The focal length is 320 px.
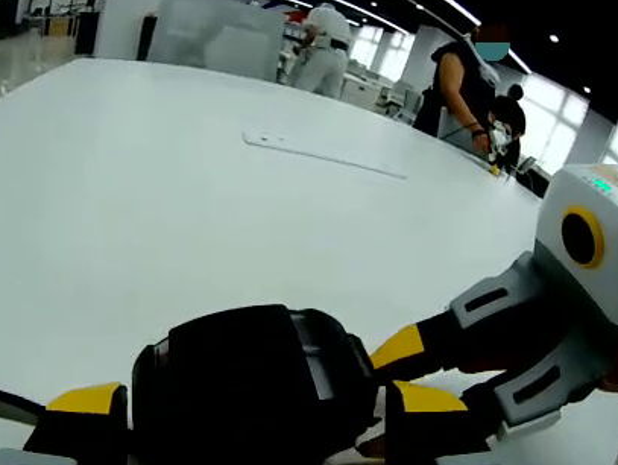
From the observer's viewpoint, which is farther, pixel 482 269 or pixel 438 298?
pixel 482 269

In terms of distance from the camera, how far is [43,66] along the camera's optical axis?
268.2 cm

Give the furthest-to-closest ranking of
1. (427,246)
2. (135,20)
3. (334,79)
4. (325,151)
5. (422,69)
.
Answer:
(422,69) → (135,20) → (334,79) → (325,151) → (427,246)

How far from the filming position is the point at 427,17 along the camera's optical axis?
16.303 ft

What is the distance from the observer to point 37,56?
2847 mm

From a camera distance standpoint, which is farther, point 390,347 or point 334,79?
point 334,79

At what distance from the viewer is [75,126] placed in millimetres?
323

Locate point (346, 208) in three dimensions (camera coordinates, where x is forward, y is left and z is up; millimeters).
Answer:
(376, -45, 28)

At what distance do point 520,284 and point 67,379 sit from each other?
23.9 centimetres

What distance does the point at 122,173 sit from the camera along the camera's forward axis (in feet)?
0.899

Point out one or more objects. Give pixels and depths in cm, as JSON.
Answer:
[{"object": "case", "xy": [246, 380], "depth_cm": 7.5}]

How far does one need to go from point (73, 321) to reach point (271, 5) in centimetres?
705.8

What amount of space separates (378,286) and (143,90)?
56.8 centimetres

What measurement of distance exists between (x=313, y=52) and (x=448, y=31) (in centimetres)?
437.8

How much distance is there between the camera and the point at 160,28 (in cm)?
80.5

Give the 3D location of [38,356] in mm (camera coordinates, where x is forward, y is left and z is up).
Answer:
(113, 137, -64)

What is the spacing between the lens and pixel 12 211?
6.93 inches

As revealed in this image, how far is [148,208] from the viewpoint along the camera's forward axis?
245 millimetres
